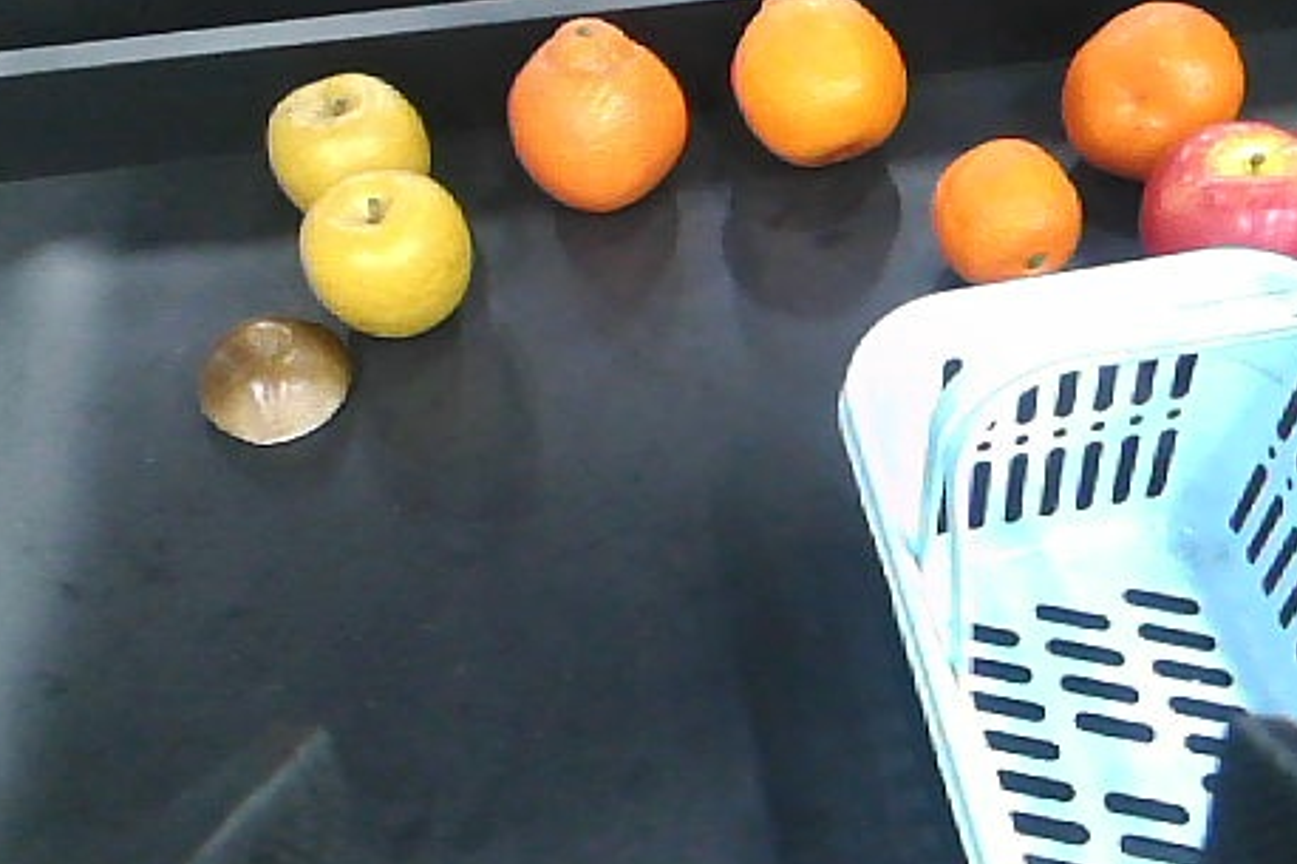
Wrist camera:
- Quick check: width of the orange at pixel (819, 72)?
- About 9.5 cm across.
